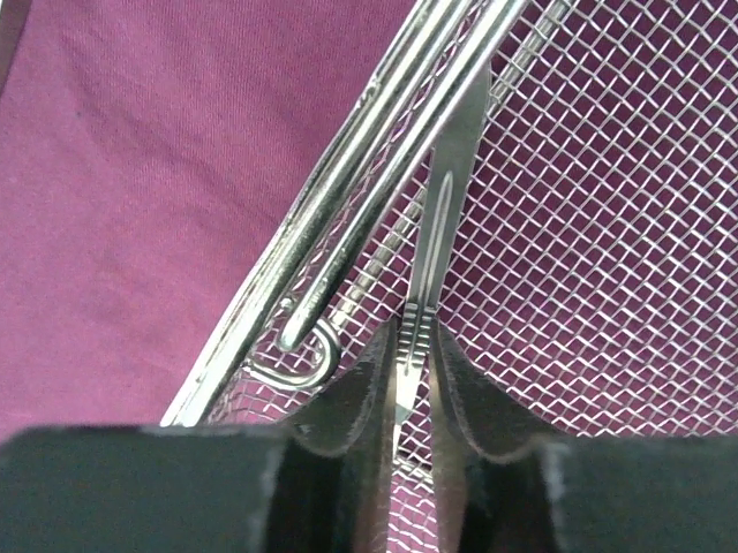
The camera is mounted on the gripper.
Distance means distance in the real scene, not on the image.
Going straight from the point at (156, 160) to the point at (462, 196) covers 88 millimeters.
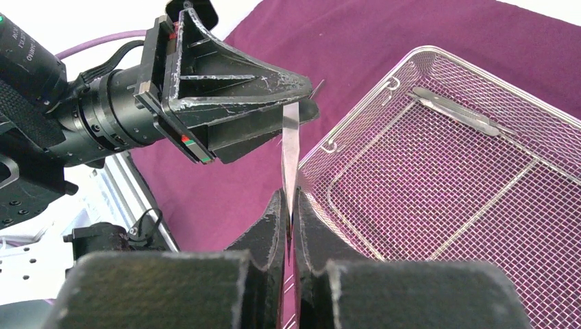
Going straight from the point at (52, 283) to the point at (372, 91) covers 444 millimeters.
